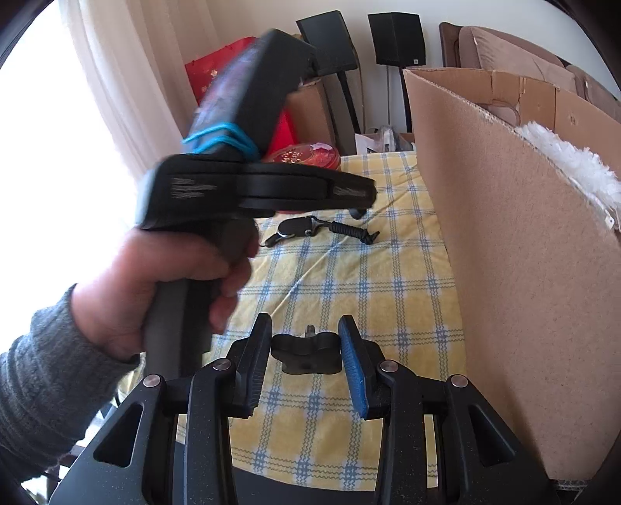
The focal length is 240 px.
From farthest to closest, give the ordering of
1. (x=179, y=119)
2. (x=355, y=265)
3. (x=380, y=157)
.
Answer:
(x=179, y=119) > (x=380, y=157) > (x=355, y=265)

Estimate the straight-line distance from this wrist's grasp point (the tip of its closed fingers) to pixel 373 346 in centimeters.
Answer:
4.5

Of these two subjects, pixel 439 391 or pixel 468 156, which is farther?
pixel 468 156

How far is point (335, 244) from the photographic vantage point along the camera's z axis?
0.23 meters

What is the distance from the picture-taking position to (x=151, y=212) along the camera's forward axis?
0.215 feet

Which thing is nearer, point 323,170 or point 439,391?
point 439,391

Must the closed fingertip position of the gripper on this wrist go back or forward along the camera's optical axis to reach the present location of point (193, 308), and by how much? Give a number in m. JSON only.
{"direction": "back", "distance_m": 0.022}

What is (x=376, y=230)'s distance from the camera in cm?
23.0

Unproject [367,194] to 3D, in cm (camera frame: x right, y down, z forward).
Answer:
(3.1, -3.2, 11.3)

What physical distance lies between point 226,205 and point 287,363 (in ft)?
0.28

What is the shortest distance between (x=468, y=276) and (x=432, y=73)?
0.783 ft

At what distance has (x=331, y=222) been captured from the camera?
0.24 metres

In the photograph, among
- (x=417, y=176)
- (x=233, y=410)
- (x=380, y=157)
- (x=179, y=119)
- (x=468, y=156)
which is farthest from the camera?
(x=179, y=119)

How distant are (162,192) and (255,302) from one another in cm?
15.7

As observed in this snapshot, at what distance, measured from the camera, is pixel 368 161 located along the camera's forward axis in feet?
1.07

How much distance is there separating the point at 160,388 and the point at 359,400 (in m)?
0.07

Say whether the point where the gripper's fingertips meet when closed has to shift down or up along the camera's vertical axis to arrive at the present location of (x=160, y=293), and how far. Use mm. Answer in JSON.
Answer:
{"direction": "up", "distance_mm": 20}

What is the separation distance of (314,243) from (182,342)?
0.17 m

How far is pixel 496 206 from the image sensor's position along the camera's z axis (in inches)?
2.82

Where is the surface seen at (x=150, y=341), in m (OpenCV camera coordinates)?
(-0.078, 0.042, 0.097)

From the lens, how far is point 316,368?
0.389 ft

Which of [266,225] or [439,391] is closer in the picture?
[439,391]

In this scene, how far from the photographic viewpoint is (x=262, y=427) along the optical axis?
132 millimetres

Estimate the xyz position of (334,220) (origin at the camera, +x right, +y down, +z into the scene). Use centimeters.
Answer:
(3.3, -4.2, 25.8)

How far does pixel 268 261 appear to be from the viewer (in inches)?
9.49

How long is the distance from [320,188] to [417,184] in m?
0.23

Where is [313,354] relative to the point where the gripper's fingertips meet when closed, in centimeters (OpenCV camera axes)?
(0.3, 1.1, -1.7)
